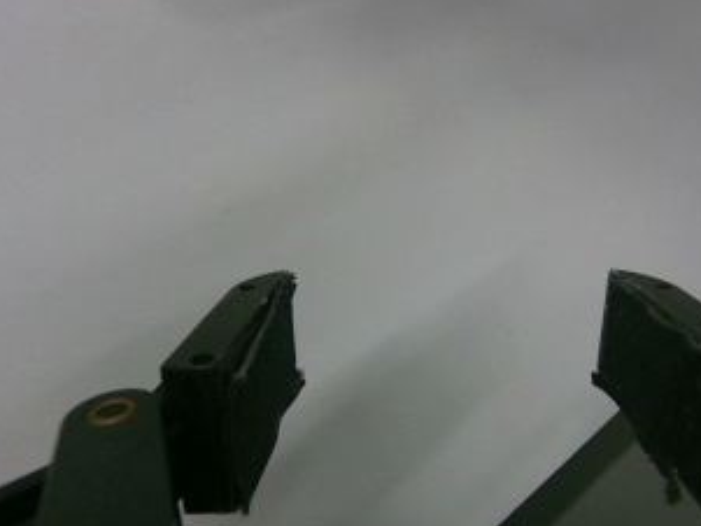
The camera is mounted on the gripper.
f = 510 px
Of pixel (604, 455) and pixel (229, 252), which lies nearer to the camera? Pixel (604, 455)
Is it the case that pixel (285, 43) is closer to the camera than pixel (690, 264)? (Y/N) N
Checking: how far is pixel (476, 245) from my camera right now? 15.3 cm
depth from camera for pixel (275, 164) 16.2 cm
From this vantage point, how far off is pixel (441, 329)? 14.1 cm
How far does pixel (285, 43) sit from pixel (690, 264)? 16.1 cm
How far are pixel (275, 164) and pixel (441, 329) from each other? 7.3 cm
